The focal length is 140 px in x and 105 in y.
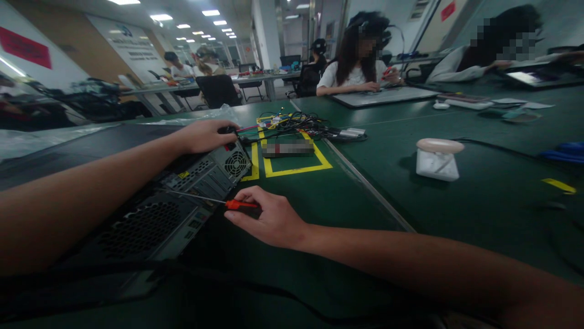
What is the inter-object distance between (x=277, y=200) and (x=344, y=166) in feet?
0.860

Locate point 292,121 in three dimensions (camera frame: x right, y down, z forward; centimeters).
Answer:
(3.0, -24.8, 62.5)

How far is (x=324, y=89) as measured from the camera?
39.13 inches

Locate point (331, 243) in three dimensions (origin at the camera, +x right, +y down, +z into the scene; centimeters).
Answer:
(6.2, 14.1, 19.6)

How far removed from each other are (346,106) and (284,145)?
1.912ft

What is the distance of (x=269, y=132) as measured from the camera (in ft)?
2.013

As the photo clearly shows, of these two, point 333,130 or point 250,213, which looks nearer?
point 250,213

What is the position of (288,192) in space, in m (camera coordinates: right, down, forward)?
(0.007, 0.086, 0.339)

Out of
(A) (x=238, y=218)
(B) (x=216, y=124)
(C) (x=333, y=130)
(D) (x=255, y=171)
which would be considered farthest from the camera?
(C) (x=333, y=130)

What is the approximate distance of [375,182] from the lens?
13.51 inches

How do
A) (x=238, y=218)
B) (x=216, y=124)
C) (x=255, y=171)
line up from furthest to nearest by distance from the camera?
1. (x=255, y=171)
2. (x=216, y=124)
3. (x=238, y=218)

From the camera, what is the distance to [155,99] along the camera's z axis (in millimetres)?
2602

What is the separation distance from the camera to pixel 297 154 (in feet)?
1.561

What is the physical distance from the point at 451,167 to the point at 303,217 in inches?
14.41

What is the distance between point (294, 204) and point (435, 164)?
0.354m

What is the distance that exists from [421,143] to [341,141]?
0.206 meters

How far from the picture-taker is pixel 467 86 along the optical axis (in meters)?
1.043

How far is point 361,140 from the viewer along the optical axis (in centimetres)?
50.1

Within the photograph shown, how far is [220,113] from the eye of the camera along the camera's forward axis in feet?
2.046

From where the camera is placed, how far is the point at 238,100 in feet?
7.448

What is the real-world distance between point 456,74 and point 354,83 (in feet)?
2.087

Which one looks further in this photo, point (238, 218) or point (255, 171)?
point (255, 171)

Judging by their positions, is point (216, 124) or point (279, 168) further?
point (279, 168)
